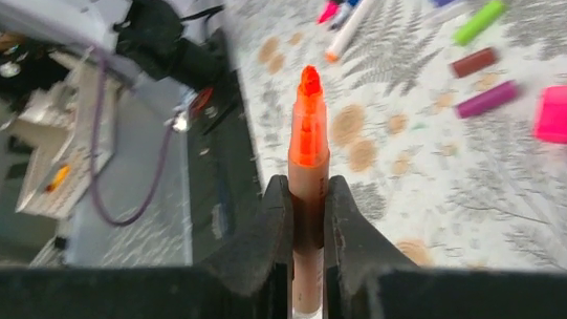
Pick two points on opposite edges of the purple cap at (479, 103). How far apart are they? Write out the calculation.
Actual size ≈ 4.2 cm
Edges: (458, 114), (518, 86)
Size in pixels = √((518 − 458)² + (114 − 86)²) = 66 px
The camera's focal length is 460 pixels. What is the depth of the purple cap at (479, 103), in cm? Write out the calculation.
Distance from the camera = focal length × actual size ÷ size in pixels = 460 × 4.2 ÷ 66 = 29.3 cm
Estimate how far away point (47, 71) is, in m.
1.490
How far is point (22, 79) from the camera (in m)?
1.450
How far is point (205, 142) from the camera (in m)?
0.588
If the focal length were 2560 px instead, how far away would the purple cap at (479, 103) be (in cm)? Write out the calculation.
Distance from the camera = focal length × actual size ÷ size in pixels = 2560 × 4.2 ÷ 66 = 162.9 cm
